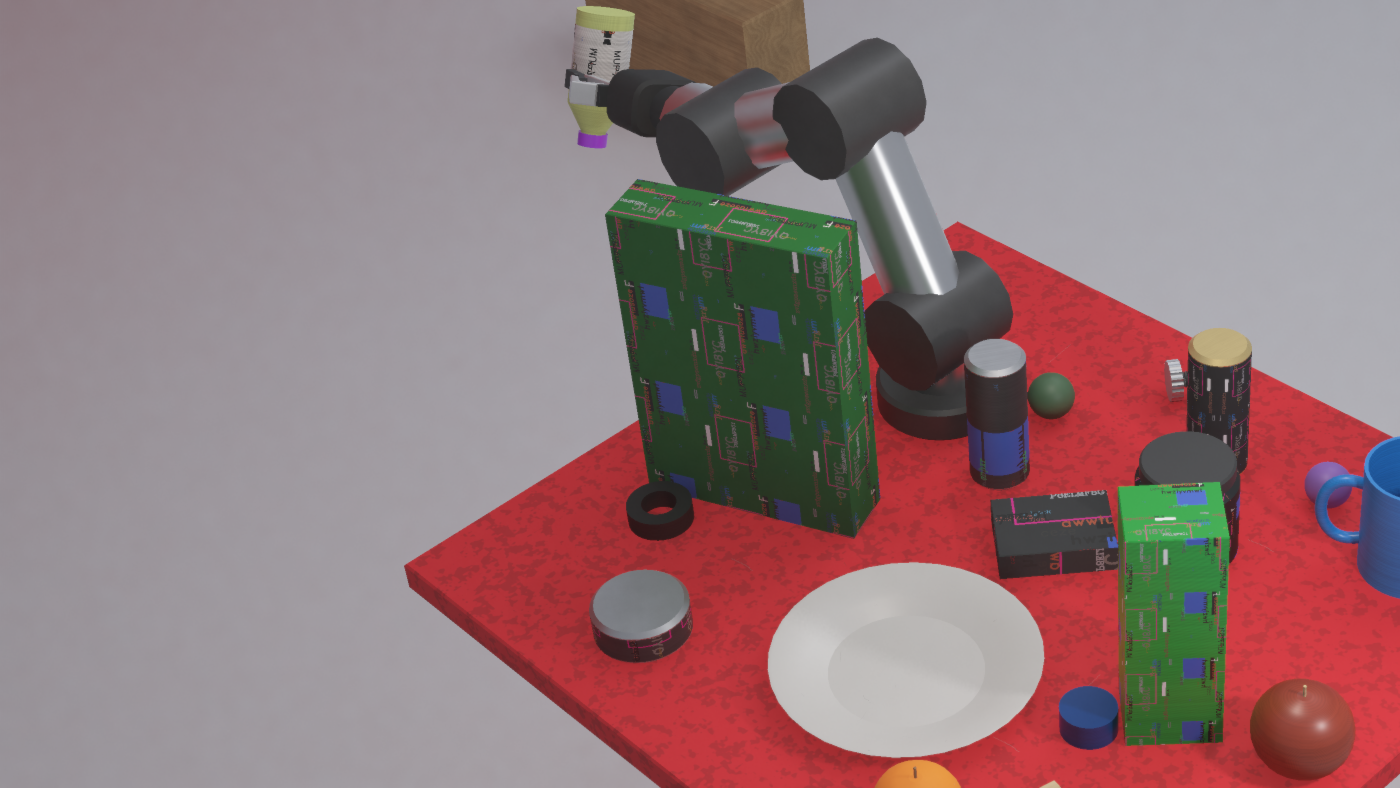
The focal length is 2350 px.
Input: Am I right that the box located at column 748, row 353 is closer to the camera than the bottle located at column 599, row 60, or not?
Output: Yes
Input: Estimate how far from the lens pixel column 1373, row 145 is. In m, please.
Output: 3.63 metres
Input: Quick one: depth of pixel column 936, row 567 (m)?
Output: 1.98 metres
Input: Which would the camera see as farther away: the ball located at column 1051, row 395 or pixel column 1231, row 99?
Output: Pixel column 1231, row 99
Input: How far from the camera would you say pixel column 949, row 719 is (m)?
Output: 1.86 metres
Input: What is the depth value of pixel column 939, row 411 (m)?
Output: 2.12 metres
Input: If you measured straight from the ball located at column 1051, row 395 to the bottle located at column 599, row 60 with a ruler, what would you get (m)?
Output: 0.57 metres
